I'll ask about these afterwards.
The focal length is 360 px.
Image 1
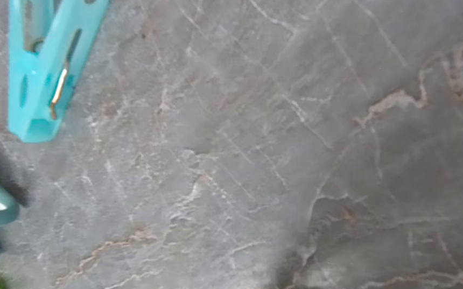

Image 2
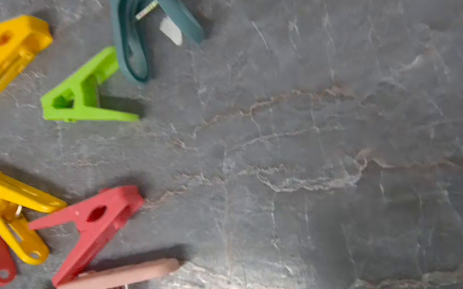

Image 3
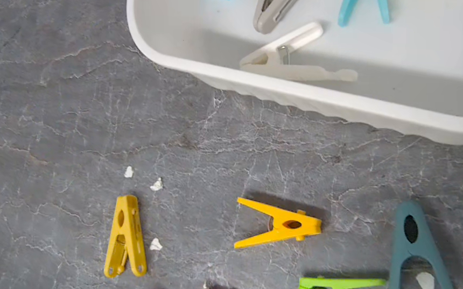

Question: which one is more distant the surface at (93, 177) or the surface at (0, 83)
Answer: the surface at (0, 83)

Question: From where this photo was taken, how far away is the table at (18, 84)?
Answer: 383 mm

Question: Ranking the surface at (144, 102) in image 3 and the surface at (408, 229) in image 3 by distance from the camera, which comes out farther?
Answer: the surface at (144, 102) in image 3

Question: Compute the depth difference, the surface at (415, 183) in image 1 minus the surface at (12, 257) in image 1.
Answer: -76 mm

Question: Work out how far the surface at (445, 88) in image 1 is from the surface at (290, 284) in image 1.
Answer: 61 mm

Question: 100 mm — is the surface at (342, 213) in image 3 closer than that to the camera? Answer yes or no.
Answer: no

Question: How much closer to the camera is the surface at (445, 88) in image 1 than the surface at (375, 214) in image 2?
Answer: 47 mm

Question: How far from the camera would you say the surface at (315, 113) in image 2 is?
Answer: 133 mm

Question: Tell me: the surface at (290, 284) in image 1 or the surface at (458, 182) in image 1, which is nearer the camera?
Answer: the surface at (458, 182) in image 1

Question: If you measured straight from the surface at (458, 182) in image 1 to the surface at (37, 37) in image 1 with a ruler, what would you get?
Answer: 130 mm

